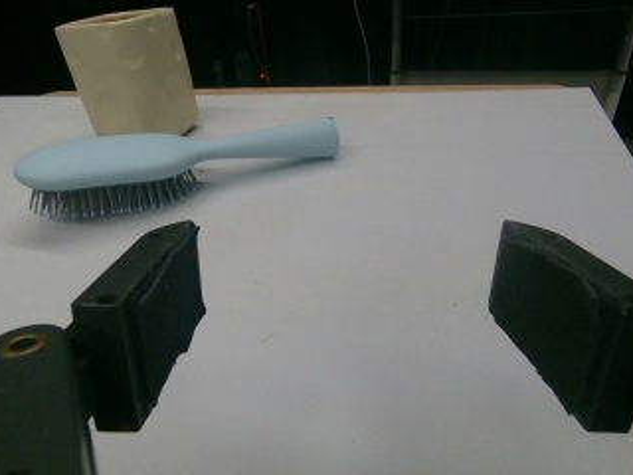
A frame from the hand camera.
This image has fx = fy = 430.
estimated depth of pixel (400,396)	6.2 inches
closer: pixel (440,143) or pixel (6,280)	Pixel (6,280)
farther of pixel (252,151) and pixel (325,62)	Pixel (325,62)
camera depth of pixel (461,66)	63.2 inches
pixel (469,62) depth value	62.6 inches
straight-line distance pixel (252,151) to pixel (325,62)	59.0 inches
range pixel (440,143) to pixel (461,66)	57.3 inches
